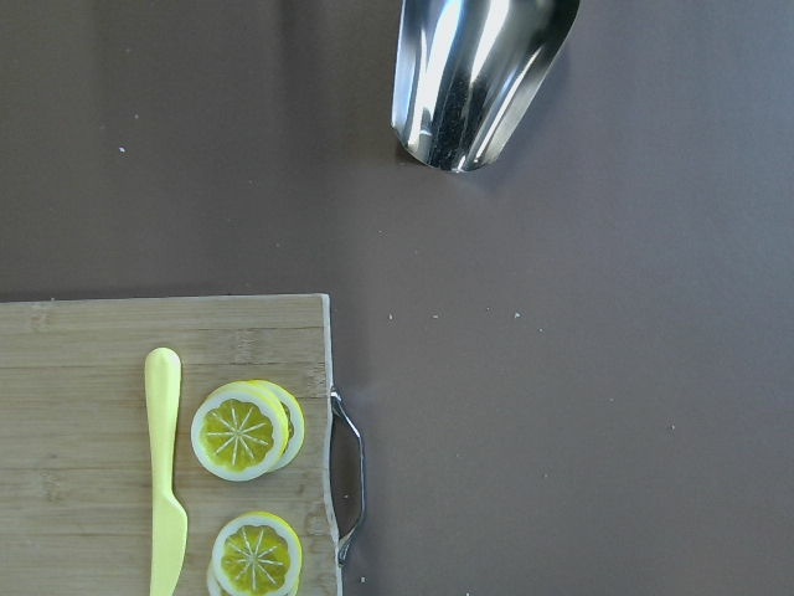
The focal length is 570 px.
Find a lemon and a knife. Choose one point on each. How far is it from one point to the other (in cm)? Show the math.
Lemon: pixel (257, 555), depth ≈ 36.4 cm
Knife: pixel (164, 366), depth ≈ 35.8 cm
Offset in the image plane ≈ 13.3 cm
Depth offset = 36.4 − 35.8 = 0.6 cm
Straight-line distance = √(offset in the image plane² + depth offset²) = √(13.3² + 0.6²) = 13.3 cm
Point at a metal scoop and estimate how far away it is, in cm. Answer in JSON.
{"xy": [475, 58], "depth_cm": 33.7}
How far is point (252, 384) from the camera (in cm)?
35.6
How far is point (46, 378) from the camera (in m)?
0.37
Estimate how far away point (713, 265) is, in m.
0.36
